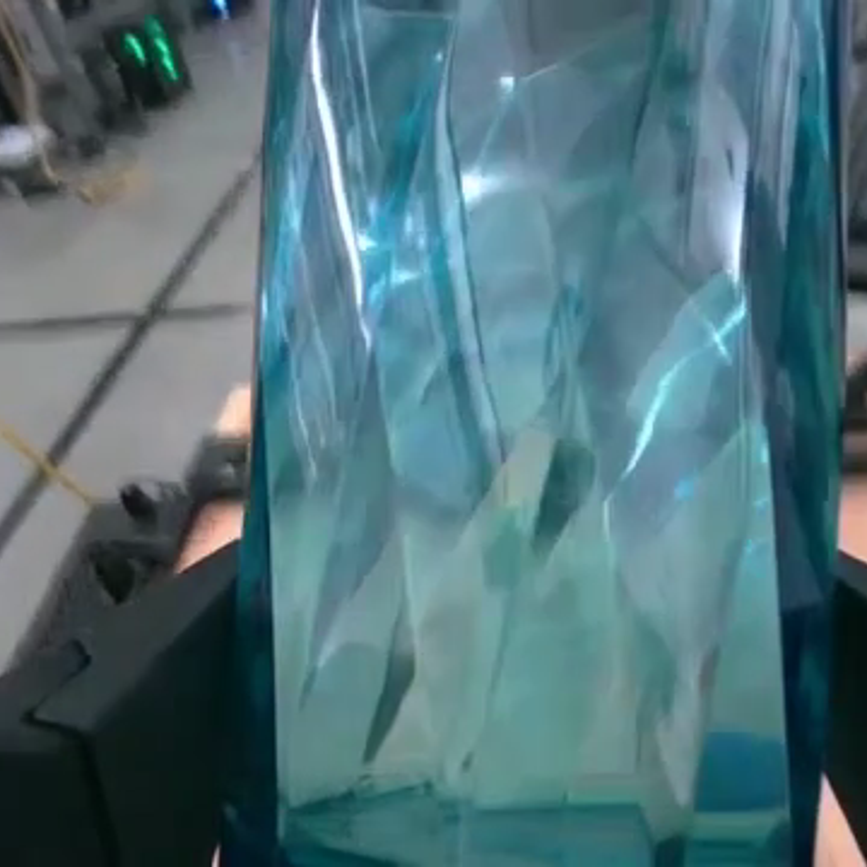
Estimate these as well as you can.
Query: The tall translucent teal tumbler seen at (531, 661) is how far from the camera in cm?
Result: Approx. 7.4cm.
